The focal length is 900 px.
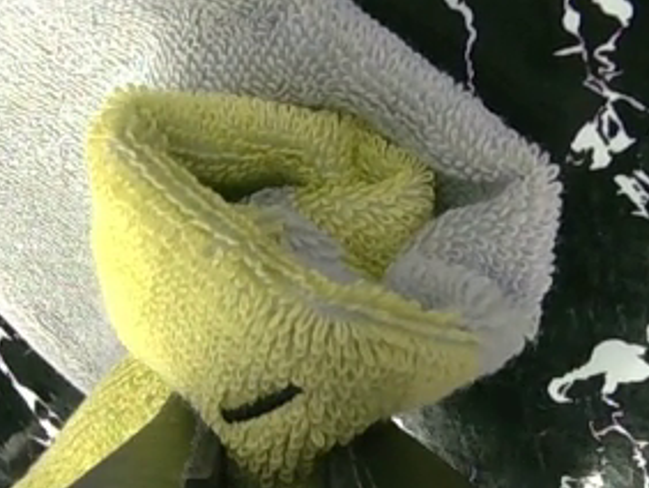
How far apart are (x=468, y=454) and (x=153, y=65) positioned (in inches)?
3.75

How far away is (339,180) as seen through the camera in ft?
0.425

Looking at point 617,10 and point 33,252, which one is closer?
point 617,10

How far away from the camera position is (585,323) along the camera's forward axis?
14.4 centimetres

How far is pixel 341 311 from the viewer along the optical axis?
0.106m

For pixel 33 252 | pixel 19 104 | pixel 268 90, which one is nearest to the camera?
pixel 268 90

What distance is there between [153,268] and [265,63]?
3.6 cm

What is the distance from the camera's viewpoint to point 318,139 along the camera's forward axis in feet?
0.418

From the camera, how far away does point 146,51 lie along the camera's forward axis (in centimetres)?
14.0

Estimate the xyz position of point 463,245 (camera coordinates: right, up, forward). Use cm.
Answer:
(1.9, 0.0, 12.6)

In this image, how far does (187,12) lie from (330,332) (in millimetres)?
55

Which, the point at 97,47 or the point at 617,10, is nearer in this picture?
the point at 617,10

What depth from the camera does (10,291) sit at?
0.203 m

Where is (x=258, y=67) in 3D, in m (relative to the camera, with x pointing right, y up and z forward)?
(-0.010, 0.025, 0.130)

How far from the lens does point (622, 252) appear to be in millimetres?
133

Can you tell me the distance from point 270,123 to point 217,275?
28 millimetres

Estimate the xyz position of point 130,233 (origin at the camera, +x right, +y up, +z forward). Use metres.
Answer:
(-0.025, 0.001, 0.113)

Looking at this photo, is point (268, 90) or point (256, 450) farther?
point (268, 90)

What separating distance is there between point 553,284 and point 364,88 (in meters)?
0.044

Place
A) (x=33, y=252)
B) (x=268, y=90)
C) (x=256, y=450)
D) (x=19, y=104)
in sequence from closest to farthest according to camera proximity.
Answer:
(x=256, y=450) < (x=268, y=90) < (x=19, y=104) < (x=33, y=252)

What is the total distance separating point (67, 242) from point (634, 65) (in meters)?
0.119

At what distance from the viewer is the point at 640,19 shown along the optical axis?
11.2 centimetres

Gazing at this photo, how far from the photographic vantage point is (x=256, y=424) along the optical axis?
4.35 inches
